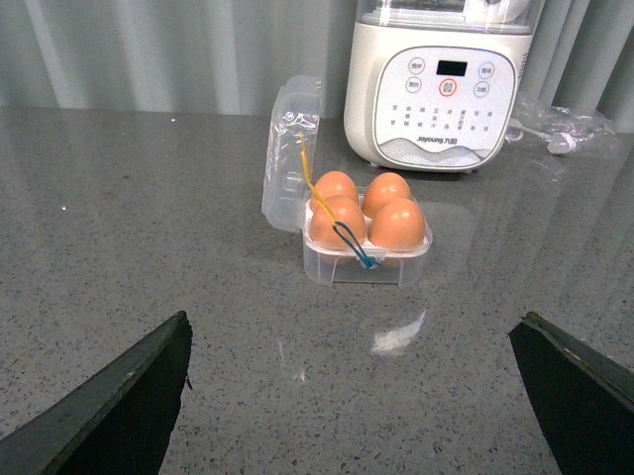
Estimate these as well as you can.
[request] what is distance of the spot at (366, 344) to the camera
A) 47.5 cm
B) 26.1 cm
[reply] B)
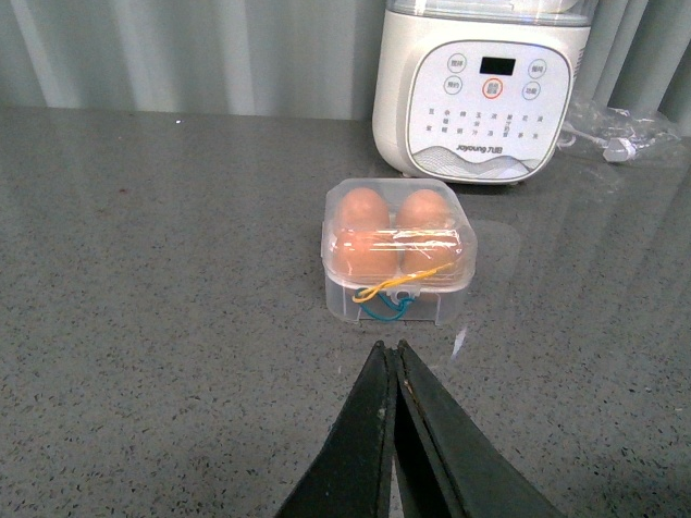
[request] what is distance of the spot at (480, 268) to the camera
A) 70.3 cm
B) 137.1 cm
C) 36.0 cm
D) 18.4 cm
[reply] C)
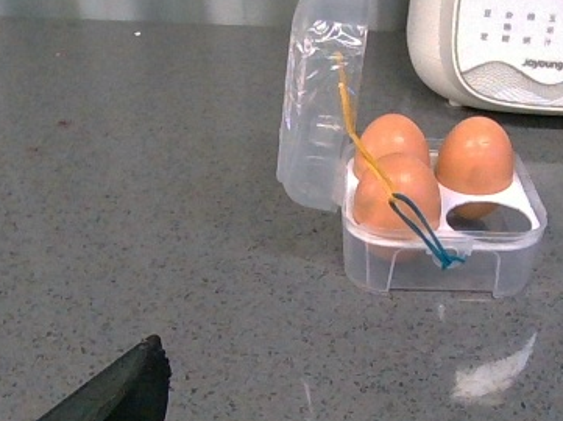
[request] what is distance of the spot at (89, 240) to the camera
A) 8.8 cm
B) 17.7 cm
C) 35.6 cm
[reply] C)
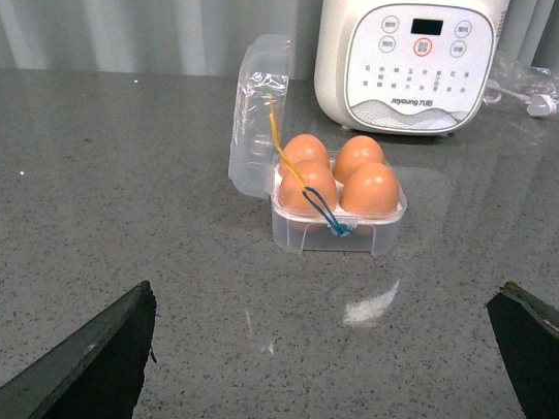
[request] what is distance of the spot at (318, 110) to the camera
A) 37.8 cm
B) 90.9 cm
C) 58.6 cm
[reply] C)
